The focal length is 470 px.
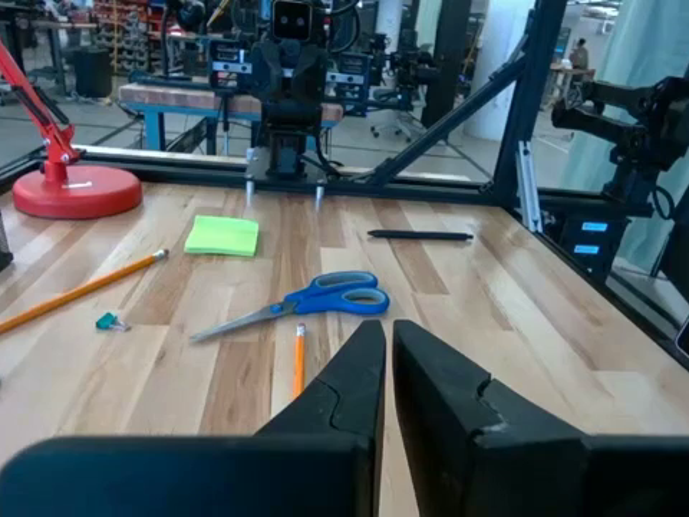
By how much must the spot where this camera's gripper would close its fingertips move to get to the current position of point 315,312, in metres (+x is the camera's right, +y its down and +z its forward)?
(-0.039, 0.030, 0.320)

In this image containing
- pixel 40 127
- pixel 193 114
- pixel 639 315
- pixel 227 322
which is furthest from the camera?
pixel 193 114

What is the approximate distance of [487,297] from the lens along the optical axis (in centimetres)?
48.5

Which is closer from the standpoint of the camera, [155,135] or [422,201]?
[422,201]

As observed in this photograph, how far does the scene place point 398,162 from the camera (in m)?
0.76

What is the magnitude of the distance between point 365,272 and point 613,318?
10.29 inches

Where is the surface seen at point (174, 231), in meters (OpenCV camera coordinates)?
(-0.203, -0.032, 0.560)

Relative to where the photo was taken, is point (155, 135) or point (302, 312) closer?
point (302, 312)

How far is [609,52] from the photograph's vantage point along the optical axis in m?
2.44

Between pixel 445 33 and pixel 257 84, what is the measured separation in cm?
473.5

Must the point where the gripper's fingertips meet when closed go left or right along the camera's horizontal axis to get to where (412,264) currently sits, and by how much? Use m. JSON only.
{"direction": "right", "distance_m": 0.067}

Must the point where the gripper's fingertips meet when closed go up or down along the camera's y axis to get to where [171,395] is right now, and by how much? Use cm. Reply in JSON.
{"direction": "down", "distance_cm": 7.3}

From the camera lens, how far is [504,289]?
51.0cm

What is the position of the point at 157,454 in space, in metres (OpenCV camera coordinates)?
(-0.014, 0.015, 0.034)

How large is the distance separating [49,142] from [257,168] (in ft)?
0.92

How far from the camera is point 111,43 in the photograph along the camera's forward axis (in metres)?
5.41

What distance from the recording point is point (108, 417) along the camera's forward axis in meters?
0.29

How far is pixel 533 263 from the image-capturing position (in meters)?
0.58

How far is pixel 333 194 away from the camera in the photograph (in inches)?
29.40

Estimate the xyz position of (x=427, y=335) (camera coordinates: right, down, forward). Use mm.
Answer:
(17, 16, 95)

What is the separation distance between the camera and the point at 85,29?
5.03 meters

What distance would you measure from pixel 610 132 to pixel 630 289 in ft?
6.90

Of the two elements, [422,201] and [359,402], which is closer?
[359,402]

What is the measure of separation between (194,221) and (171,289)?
17.0 centimetres

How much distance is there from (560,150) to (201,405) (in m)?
3.89

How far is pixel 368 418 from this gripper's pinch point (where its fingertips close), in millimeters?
48

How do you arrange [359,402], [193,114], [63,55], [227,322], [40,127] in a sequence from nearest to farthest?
[359,402], [227,322], [40,127], [193,114], [63,55]
